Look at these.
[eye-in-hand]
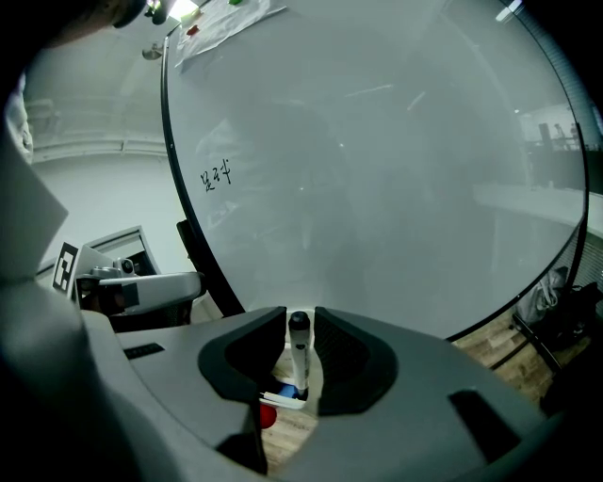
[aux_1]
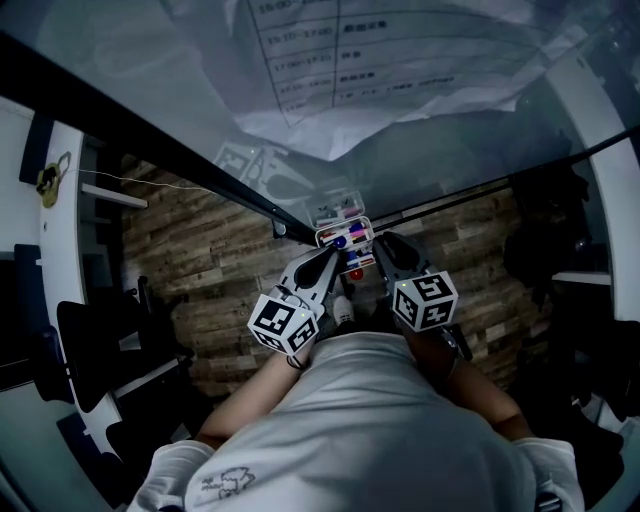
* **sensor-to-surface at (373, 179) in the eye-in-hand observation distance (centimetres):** 11
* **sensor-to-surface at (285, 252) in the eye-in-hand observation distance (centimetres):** 15
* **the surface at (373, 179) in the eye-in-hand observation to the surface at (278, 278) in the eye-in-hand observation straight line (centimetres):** 14
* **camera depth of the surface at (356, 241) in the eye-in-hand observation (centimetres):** 13
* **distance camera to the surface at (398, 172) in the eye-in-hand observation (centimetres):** 10
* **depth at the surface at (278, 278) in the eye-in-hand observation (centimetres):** 16
